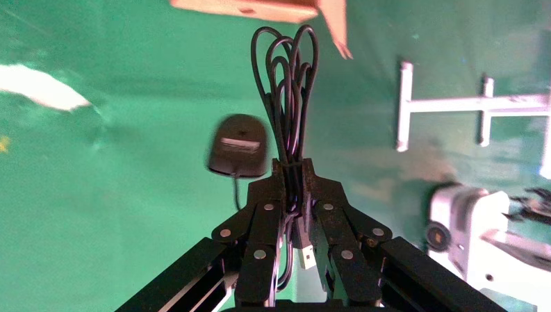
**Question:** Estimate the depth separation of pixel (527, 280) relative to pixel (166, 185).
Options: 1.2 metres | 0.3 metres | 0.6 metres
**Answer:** 1.2 metres

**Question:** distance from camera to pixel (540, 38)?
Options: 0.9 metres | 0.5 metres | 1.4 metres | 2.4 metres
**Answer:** 2.4 metres

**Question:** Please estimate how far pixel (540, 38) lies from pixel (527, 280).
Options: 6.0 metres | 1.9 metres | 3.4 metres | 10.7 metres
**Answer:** 1.9 metres

